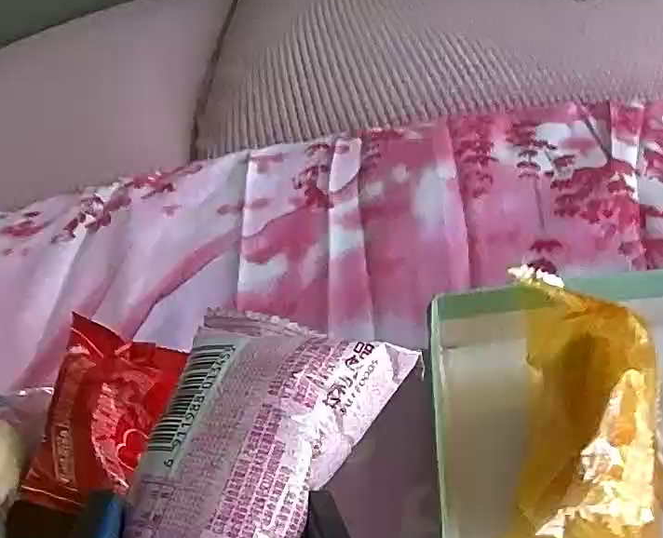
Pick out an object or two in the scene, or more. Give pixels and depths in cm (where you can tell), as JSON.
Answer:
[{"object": "purple snack packet", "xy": [240, 424], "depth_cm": 11.0}, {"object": "white tray", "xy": [450, 443]}, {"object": "yellow packet", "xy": [589, 443], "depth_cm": 14.2}, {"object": "pink seat cover", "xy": [426, 43], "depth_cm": 43.1}, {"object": "red packet", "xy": [101, 424], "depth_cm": 18.5}]

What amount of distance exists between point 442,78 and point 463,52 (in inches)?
1.49

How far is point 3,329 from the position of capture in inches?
11.20

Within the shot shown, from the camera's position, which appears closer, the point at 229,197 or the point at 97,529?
the point at 97,529

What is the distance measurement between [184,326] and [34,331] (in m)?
0.093

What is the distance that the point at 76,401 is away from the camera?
18.6 centimetres

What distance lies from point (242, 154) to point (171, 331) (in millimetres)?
154

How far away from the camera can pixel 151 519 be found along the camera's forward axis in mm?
100

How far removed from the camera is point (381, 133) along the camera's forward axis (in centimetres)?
35.8

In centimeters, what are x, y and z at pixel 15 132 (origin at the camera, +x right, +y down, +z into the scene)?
(-31.3, -15.1, 51.2)

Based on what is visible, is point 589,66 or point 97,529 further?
point 589,66

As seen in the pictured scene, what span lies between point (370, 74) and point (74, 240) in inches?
9.66

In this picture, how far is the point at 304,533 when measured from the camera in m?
0.103

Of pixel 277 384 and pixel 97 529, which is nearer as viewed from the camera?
pixel 97 529

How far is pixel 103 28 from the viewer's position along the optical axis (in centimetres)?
70.0

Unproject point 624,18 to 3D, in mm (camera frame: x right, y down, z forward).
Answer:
(260, -218, 413)

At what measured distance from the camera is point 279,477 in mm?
103

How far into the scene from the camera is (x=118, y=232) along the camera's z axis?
324 mm
